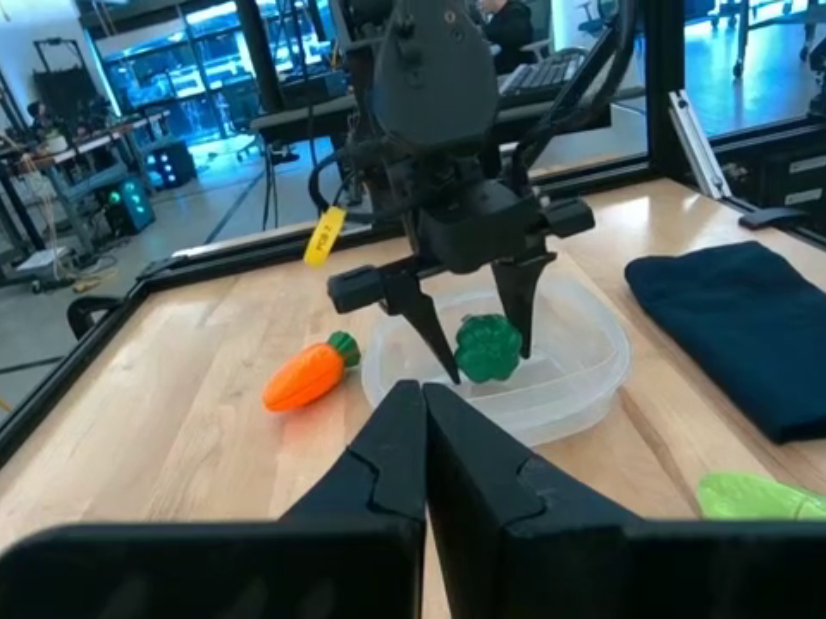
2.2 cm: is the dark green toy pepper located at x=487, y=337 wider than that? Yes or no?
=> Yes
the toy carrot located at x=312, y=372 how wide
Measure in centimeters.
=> ~3.7 cm
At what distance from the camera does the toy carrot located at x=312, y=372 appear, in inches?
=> ~17.5 in
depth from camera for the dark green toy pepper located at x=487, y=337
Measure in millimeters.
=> ~385 mm
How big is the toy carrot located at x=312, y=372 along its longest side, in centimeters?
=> ~9.0 cm
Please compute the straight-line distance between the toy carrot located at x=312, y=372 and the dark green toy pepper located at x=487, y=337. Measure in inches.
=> ~5.7 in
